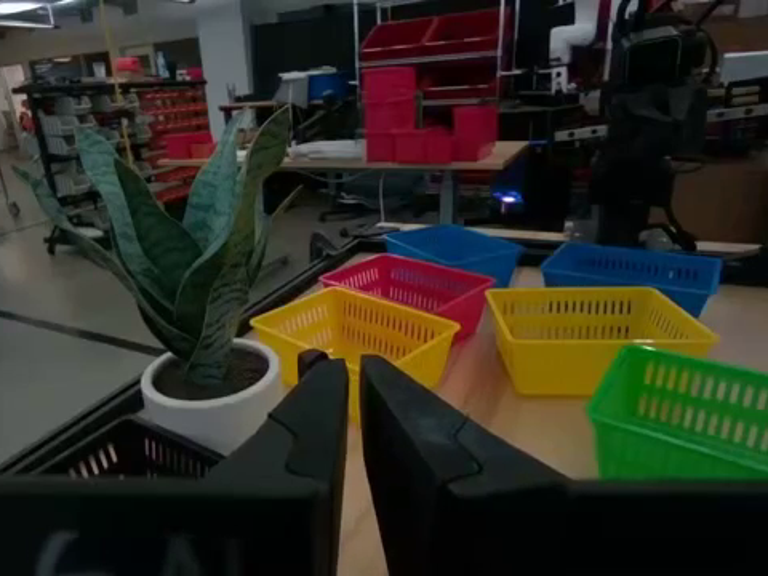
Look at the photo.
> Are my finger tips less than 90 cm off from the yellow basket located at (564, 327)? Write 1 for yes and 0 for no.
1
> Nearer to the end effector: the green basket located at (696, 418) or the white pot located at (220, 421)?
The white pot
